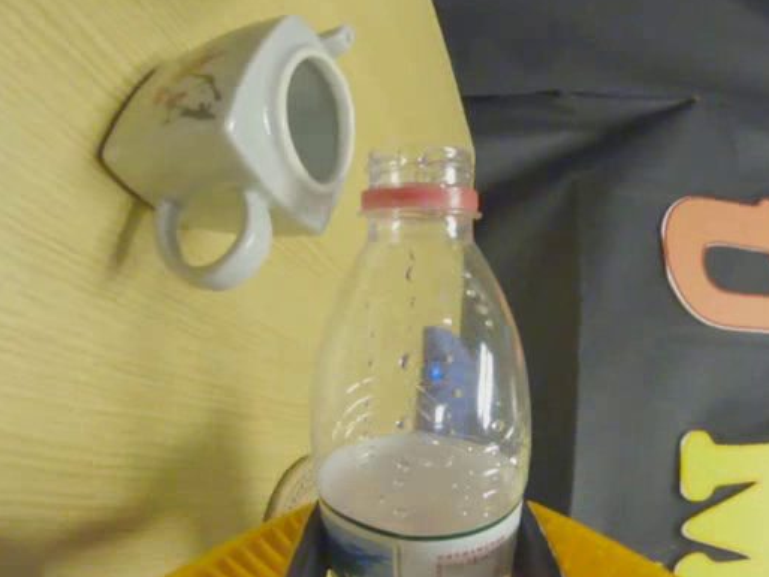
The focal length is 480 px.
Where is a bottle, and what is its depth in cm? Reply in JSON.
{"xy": [418, 404], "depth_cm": 10.2}
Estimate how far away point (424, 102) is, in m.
0.547
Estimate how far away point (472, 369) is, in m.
0.106
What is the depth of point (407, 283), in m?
0.108
